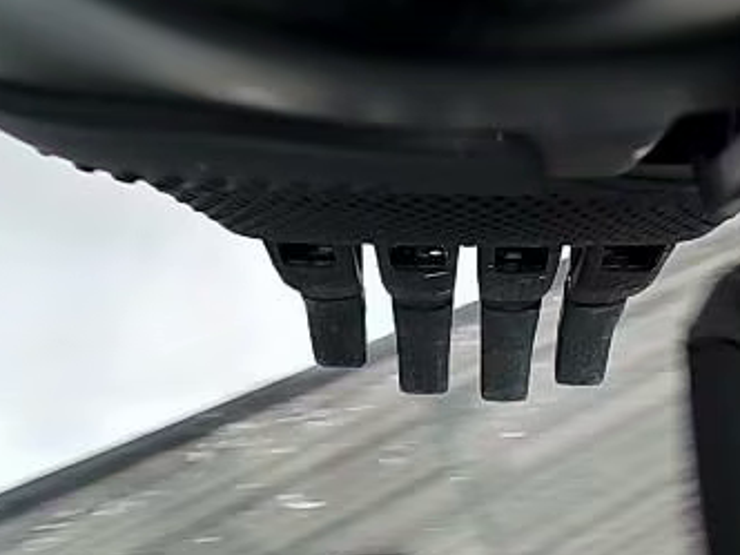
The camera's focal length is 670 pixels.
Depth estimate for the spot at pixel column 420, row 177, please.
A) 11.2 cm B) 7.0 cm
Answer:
B) 7.0 cm
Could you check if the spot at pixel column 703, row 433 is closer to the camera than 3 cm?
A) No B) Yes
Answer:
A) No
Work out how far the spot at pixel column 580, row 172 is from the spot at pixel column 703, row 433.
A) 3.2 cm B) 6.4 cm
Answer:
A) 3.2 cm
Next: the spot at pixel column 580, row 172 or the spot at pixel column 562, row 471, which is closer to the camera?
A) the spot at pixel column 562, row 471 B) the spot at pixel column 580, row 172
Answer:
B) the spot at pixel column 580, row 172
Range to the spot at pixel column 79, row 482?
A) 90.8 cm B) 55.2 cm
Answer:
B) 55.2 cm
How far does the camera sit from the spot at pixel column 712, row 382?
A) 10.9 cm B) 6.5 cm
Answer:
B) 6.5 cm
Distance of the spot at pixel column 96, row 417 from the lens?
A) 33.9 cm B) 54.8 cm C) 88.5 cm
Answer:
B) 54.8 cm
